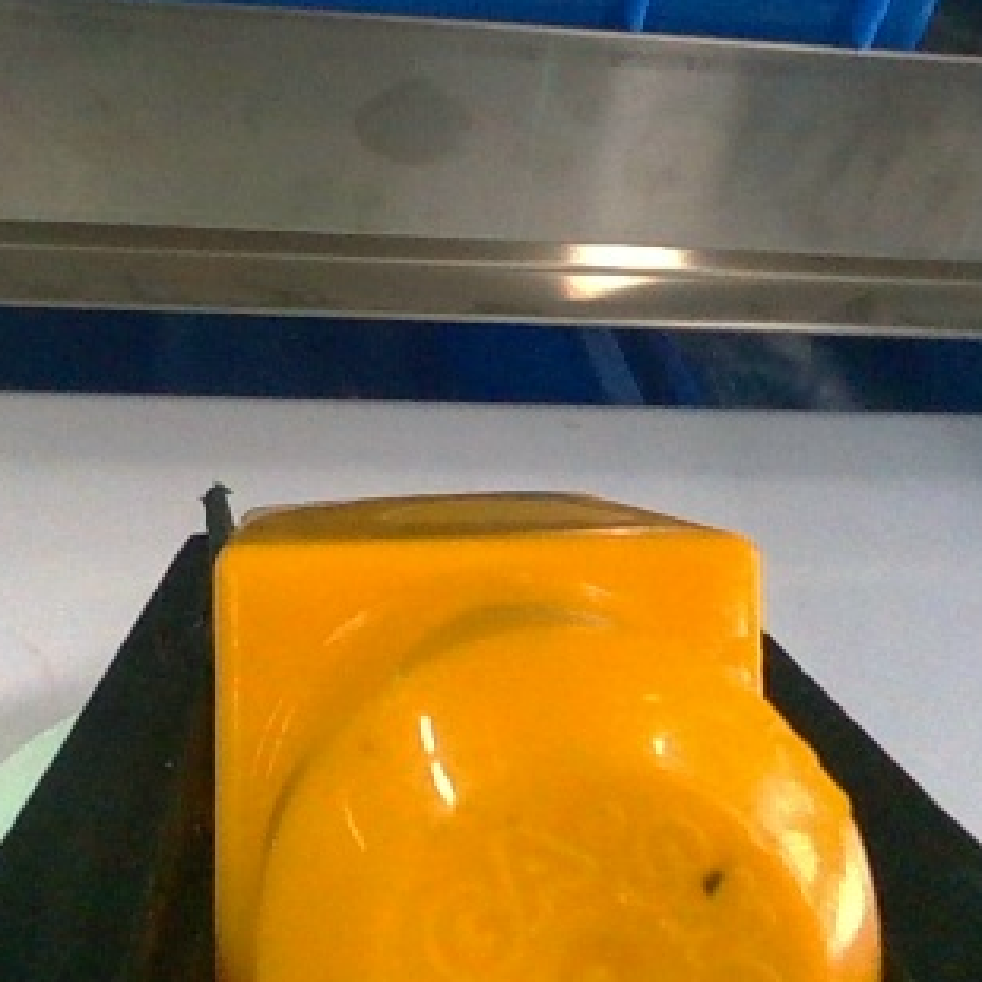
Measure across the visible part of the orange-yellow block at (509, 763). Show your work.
True size: about 3.0 cm
Edges: (220, 763), (815, 763)
Apparent size = 815 - 220 = 595 px
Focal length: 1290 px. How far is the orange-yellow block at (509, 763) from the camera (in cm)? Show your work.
Depth = focal length * true size / apparent size = 1290 * 3.0 / 595 = 6.5 cm
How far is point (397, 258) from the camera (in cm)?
38.9
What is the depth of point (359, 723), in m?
0.065
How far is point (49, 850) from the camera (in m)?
0.064
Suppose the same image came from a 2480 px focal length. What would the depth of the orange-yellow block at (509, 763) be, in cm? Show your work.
Depth = focal length * true size / apparent size = 2480 * 3.0 / 595 = 12.5 cm
